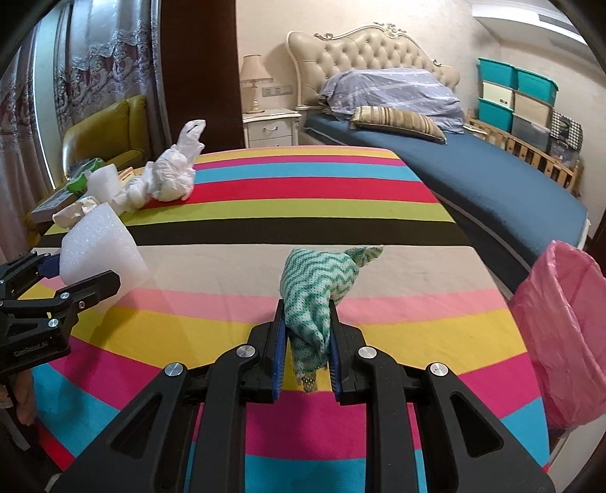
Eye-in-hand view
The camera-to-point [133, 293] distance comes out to 16 cm.
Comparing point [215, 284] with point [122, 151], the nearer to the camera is point [215, 284].
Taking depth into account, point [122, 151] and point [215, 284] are 164 cm apart.
